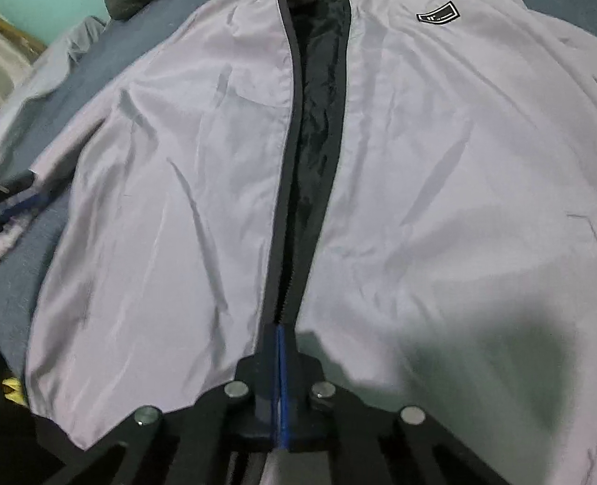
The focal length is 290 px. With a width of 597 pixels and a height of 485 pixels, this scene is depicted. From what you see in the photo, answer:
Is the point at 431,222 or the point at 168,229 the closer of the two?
the point at 431,222

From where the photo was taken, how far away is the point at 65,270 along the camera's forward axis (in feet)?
0.65

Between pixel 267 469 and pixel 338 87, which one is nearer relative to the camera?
pixel 267 469

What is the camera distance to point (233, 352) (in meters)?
0.13

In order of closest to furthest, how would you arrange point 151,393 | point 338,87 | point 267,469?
point 267,469, point 151,393, point 338,87

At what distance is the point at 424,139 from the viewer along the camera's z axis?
139 millimetres

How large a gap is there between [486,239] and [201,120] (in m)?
0.21

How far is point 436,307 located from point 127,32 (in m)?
0.95

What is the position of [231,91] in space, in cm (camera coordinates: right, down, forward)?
(-5.1, -12.3, 20.4)

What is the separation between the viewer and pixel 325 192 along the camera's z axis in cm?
15.1

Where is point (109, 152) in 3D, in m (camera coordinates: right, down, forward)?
(-0.169, -0.085, 0.209)

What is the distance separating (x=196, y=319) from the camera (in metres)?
0.15

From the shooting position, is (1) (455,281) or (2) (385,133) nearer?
(1) (455,281)

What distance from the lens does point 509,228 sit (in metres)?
0.10

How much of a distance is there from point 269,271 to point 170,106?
186mm

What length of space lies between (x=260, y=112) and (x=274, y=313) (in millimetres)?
139

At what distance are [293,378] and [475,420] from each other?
3.16 inches

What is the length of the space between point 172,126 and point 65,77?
3.591 feet

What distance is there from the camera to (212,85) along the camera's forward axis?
8.38 inches

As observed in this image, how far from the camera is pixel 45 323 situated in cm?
17.9

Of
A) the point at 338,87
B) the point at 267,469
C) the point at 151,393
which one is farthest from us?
the point at 338,87

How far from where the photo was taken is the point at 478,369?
3.52 inches

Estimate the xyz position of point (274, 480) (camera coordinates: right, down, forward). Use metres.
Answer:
(-0.008, 0.107, 0.096)
